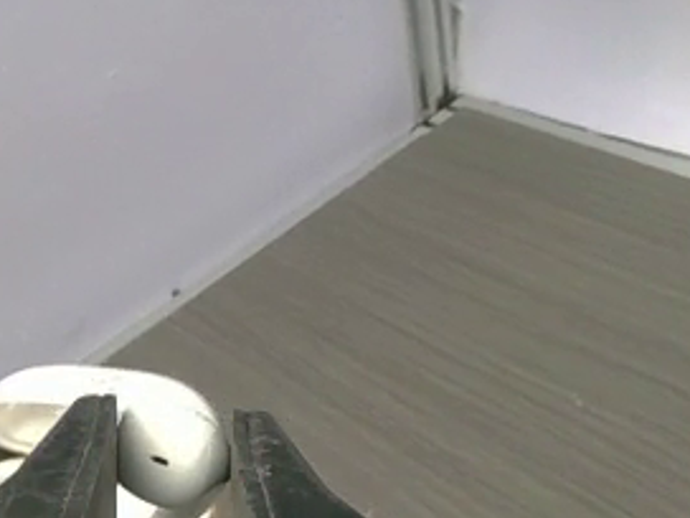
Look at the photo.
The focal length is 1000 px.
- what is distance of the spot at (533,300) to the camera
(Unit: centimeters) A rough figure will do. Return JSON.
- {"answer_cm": 69}
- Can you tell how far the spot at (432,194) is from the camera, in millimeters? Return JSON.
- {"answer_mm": 807}
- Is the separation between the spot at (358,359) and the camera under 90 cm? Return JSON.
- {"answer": true}
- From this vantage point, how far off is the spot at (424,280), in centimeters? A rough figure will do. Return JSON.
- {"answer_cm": 72}
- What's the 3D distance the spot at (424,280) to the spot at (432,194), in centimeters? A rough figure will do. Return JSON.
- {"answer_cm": 11}
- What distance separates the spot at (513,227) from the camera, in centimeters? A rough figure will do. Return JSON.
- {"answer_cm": 76}
